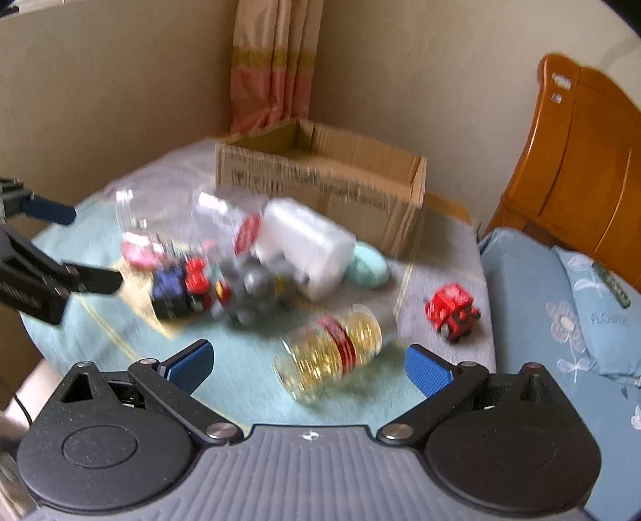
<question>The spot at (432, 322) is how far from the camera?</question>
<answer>Roughly 27.9 cm</answer>
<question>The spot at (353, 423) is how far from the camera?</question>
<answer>Roughly 19.4 cm</answer>
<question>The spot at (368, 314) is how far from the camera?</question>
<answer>Roughly 22.1 cm</answer>
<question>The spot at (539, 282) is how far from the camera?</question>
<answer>Roughly 56.5 cm</answer>
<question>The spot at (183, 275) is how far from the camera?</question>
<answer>Roughly 23.7 cm</answer>
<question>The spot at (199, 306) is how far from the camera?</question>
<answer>Roughly 23.1 cm</answer>
